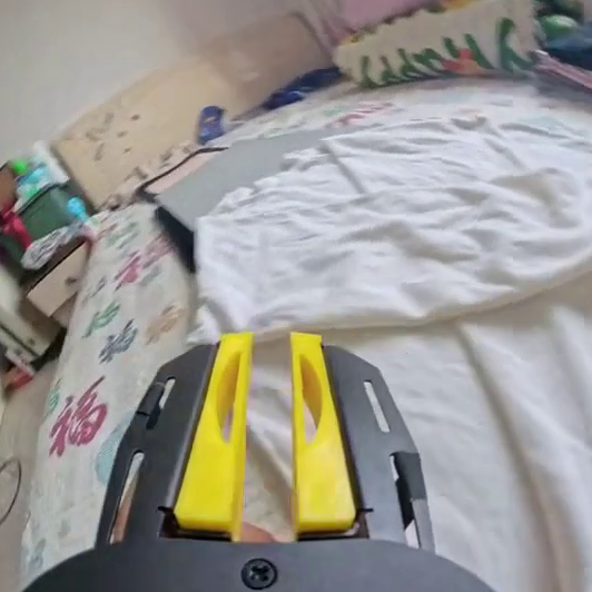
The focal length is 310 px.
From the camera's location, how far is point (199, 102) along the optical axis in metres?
2.40

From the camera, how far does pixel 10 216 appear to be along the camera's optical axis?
1.72 metres

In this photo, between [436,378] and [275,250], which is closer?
[436,378]

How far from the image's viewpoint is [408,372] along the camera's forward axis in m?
0.27

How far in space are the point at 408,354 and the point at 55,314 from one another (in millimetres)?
2490

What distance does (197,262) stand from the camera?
625 mm

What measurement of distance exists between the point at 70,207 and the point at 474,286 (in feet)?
7.99

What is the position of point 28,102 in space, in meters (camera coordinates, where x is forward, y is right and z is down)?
(1.792, -2.253, -1.780)

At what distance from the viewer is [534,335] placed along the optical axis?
233mm

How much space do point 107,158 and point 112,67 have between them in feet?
2.74

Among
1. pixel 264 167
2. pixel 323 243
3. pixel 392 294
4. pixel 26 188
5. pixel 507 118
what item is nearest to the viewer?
pixel 392 294

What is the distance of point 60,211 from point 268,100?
75.23 inches

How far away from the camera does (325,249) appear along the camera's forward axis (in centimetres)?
46.1

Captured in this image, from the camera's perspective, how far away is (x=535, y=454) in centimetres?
17.1

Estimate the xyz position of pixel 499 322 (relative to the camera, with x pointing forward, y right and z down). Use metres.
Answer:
(0.262, 0.193, 0.020)

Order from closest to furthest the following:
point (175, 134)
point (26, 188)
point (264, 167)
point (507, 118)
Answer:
point (507, 118), point (264, 167), point (26, 188), point (175, 134)

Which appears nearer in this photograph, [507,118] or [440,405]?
[440,405]

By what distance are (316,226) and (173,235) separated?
529 mm

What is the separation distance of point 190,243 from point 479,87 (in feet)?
3.92

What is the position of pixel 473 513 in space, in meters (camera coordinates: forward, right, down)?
(0.169, 0.132, 0.150)

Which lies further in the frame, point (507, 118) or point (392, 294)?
point (507, 118)

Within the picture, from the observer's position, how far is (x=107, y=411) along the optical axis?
42.4 cm

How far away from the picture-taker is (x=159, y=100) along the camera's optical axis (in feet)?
7.38
